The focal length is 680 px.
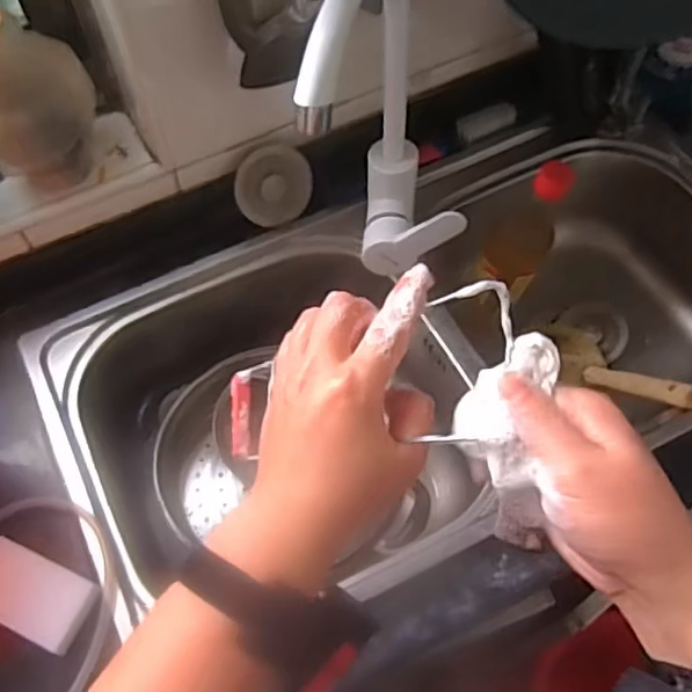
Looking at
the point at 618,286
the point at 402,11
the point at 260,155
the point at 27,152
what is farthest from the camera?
the point at 618,286

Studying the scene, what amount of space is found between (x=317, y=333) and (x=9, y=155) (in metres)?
0.420

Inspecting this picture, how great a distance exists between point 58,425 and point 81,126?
0.927 feet

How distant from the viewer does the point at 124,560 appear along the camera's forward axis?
585 mm

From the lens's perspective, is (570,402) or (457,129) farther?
(457,129)

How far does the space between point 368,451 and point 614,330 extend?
635 millimetres

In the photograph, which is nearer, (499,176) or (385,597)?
(385,597)

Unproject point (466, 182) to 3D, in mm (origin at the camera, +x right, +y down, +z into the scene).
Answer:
(139, -189, 824)

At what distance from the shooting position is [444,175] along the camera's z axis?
821 millimetres

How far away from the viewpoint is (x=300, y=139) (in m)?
0.753

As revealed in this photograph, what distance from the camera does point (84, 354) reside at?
701mm

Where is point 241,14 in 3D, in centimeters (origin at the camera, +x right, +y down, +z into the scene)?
(-8.8, -27.2, 58.0)

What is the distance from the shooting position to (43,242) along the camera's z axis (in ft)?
2.288

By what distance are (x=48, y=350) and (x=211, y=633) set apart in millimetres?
481

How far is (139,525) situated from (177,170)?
369mm

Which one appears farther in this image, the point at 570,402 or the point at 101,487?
the point at 101,487

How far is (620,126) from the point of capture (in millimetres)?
840

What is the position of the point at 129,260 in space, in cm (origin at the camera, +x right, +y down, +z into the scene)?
(-26.3, -10.1, 81.4)

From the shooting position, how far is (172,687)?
11.49 inches

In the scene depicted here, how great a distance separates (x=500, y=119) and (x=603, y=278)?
0.834 feet

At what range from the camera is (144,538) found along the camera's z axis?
65.5 centimetres

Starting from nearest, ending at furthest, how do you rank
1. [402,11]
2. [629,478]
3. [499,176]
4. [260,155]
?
[629,478], [402,11], [260,155], [499,176]

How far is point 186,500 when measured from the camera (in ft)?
2.477
